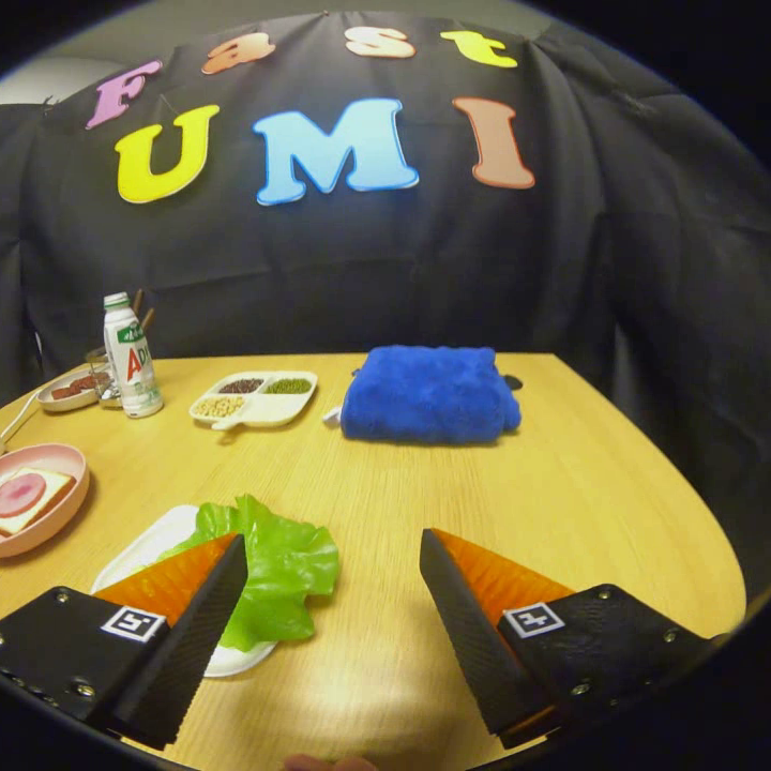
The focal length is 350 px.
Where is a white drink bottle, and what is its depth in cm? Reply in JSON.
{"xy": [131, 356], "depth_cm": 44.2}
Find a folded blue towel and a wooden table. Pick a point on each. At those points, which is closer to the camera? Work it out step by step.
Folded blue towel: pixel (428, 393), depth ≈ 35.8 cm
Wooden table: pixel (553, 493), depth ≈ 25.3 cm
Depths: 25.3 < 35.8
Closer: wooden table
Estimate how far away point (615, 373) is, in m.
0.668
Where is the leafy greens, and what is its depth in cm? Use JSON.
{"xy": [273, 567], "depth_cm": 17.9}
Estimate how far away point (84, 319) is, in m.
0.797
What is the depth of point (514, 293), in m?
0.695
